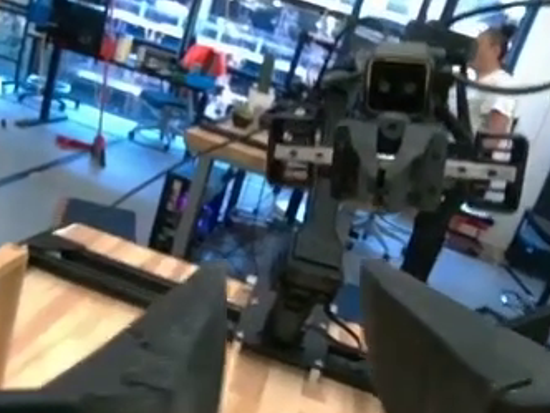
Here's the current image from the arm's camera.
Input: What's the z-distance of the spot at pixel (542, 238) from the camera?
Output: 349 cm
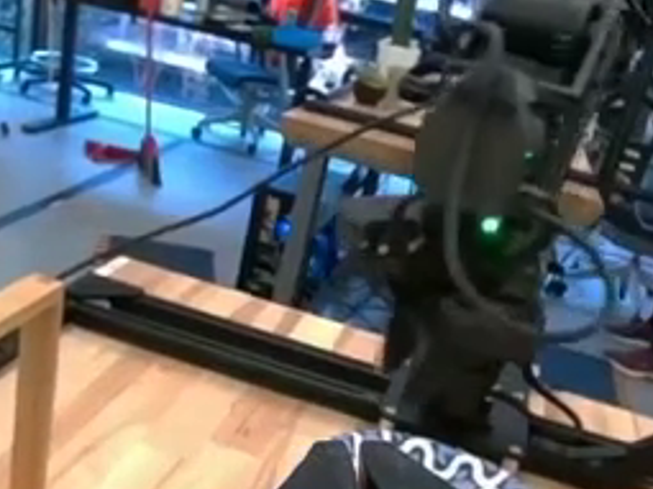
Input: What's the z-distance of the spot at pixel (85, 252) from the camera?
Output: 325 cm
